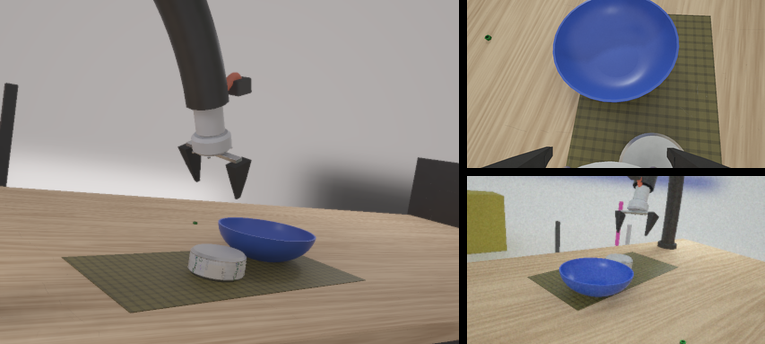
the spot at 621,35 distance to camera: 0.31 m
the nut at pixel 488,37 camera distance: 0.34 m
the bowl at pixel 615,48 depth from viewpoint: 0.31 m
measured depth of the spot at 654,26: 0.29 m
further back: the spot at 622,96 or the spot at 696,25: the spot at 696,25
